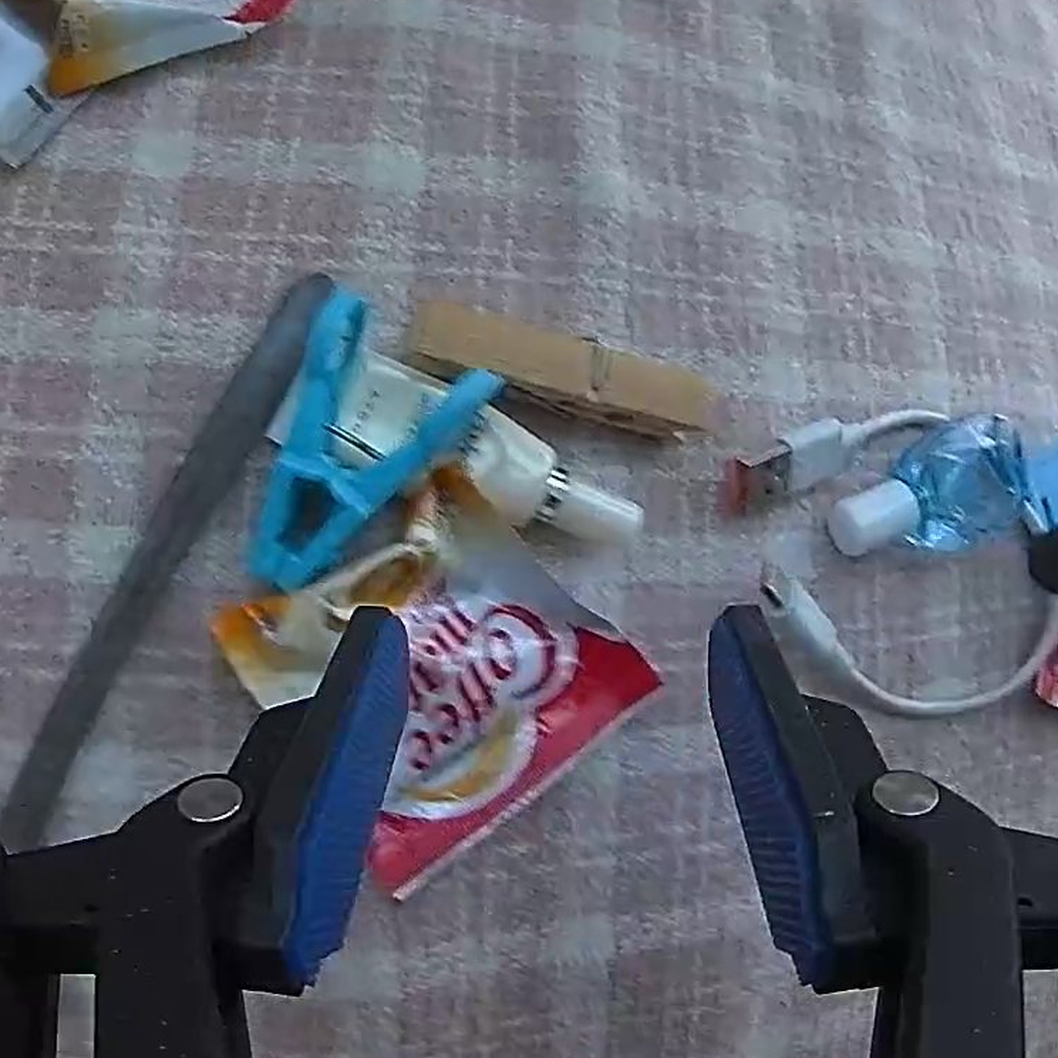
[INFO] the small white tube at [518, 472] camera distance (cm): 15.6
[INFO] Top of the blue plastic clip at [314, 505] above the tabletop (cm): 1.6
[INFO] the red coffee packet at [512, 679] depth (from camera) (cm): 14.7
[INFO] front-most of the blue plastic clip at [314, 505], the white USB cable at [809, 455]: blue plastic clip
